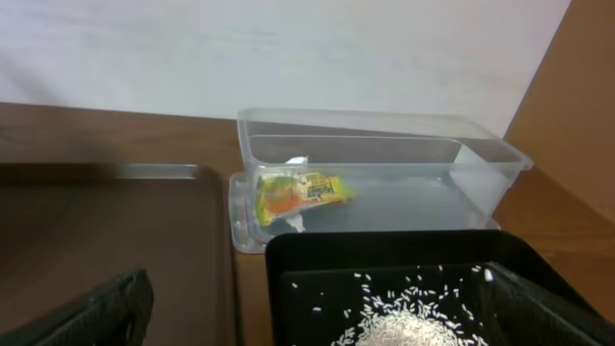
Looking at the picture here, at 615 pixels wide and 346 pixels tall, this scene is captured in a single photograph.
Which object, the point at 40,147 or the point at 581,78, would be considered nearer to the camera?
the point at 40,147

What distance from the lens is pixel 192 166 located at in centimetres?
42.0

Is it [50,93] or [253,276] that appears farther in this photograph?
[50,93]

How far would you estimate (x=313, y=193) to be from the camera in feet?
1.15

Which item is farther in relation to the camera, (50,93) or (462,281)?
(50,93)

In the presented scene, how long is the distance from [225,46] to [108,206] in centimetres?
31.3

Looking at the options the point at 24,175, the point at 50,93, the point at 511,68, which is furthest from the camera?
the point at 511,68

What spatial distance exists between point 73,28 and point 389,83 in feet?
1.70

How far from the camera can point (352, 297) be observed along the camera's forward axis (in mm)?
298

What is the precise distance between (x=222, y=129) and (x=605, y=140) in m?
0.61

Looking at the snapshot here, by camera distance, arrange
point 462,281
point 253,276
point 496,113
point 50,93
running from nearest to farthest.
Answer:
point 253,276, point 462,281, point 50,93, point 496,113

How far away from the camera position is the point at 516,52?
0.60 meters

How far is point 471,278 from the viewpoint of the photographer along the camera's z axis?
0.34 meters

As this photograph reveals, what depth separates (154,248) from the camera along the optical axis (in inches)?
12.37

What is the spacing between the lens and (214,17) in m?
0.51

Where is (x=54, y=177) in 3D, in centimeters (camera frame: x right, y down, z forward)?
(-29.5, 0.5, 38.4)

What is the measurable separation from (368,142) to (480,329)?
1.226 ft

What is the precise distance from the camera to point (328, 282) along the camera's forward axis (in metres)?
0.31

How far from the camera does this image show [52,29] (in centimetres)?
49.5

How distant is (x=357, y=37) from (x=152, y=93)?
36.0 cm

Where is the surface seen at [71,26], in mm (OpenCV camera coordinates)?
(-356, -222, 496)

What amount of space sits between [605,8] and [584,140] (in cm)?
20.7

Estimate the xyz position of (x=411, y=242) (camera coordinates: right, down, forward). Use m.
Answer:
(0.104, 0.069, 0.330)
